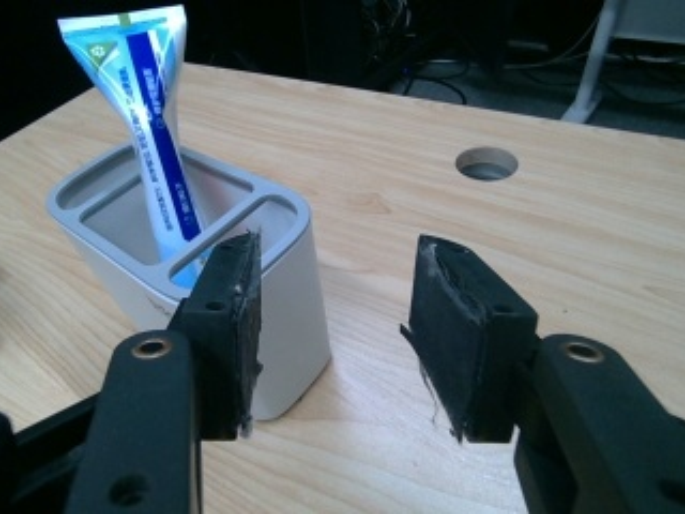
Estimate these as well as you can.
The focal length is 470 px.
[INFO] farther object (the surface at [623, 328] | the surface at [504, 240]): the surface at [504, 240]
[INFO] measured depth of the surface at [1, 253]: 388 millimeters
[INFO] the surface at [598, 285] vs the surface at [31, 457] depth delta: 245 millimeters
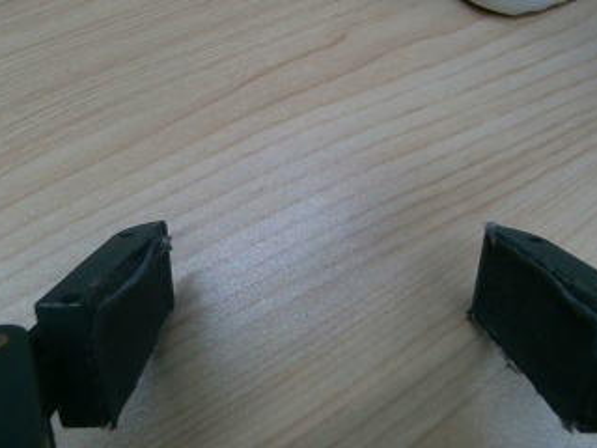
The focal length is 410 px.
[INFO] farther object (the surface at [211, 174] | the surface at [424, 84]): the surface at [424, 84]
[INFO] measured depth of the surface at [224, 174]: 124 millimeters
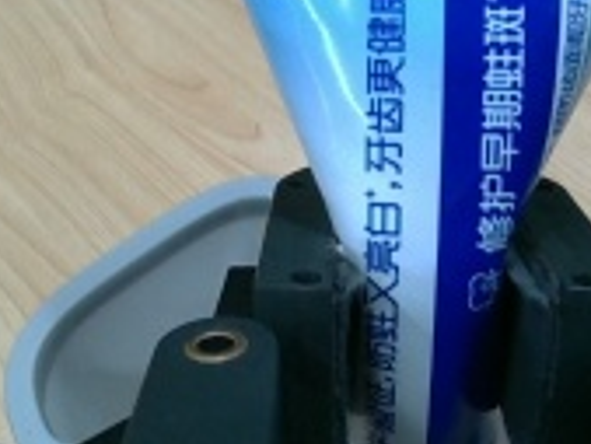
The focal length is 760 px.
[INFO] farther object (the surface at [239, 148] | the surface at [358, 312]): the surface at [239, 148]
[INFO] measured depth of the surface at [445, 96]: 70 millimeters
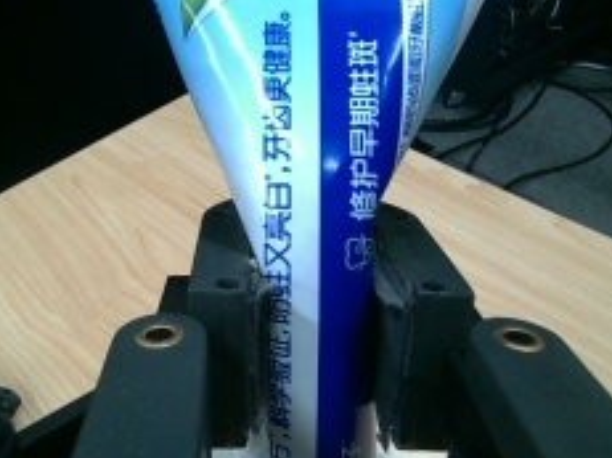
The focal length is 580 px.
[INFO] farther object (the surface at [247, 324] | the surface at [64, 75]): the surface at [64, 75]
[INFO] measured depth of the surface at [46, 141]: 769 millimeters
